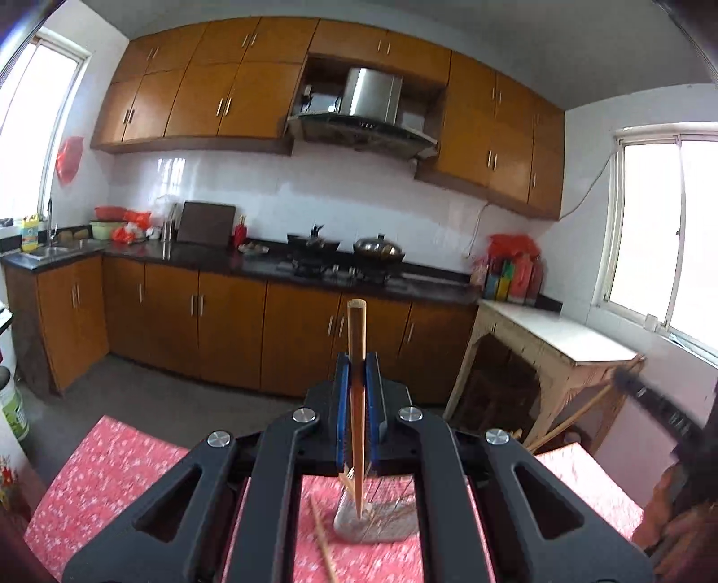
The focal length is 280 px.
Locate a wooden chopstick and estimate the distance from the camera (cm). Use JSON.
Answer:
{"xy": [357, 404], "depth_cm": 12.1}

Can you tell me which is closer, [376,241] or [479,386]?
[479,386]

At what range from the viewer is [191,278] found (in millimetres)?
1261

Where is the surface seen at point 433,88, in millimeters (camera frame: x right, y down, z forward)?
(497, -1337, 1415)

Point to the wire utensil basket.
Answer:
(382, 523)

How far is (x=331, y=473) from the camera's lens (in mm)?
64

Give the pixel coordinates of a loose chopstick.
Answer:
[324, 545]

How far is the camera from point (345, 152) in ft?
5.703

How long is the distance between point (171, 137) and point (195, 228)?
66.6 centimetres

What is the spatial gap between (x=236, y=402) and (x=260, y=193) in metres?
1.352

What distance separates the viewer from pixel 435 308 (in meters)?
1.474

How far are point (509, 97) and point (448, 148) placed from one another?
742 millimetres

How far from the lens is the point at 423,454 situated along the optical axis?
61mm

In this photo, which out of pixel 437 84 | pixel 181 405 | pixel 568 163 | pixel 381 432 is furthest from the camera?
pixel 568 163

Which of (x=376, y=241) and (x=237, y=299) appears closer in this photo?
(x=237, y=299)

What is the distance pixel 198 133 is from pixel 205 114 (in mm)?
130

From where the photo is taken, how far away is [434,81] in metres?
1.327

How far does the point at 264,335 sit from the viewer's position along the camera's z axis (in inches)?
54.92

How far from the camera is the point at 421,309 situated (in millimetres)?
1466

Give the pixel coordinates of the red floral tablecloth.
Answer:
(112, 471)

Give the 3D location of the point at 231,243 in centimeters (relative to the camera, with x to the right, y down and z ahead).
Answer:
(-86.7, -33.1, 173.7)
